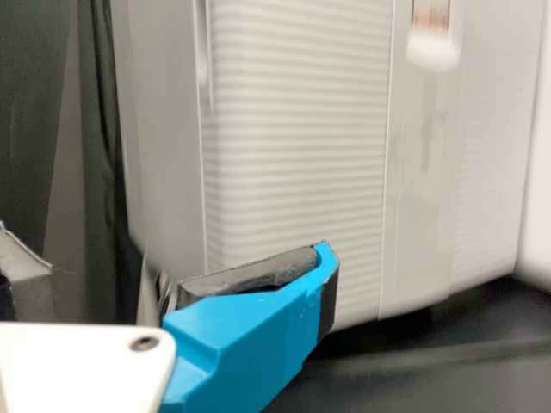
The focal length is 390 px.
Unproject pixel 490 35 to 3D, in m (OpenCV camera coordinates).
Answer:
(0.157, -0.121, 0.280)

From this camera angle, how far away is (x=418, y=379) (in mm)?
288

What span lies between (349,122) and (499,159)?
0.513 ft

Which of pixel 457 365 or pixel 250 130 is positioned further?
pixel 457 365

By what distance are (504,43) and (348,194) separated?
17.3 centimetres

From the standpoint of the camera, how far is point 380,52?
0.782 ft

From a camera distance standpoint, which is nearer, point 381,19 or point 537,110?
point 381,19

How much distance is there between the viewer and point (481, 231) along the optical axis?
32.6 cm

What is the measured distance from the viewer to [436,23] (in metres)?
0.25

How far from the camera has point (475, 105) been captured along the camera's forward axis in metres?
0.29

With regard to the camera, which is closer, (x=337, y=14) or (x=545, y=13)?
(x=337, y=14)

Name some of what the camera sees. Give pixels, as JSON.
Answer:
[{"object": "ridged incubator door", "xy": [297, 164]}]

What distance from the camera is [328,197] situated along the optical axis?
0.24 m

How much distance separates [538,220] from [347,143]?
213 mm

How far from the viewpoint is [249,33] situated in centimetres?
20.1

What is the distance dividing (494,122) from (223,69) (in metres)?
0.22

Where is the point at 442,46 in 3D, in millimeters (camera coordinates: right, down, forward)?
(112, -104, 258)

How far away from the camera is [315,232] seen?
0.24 meters
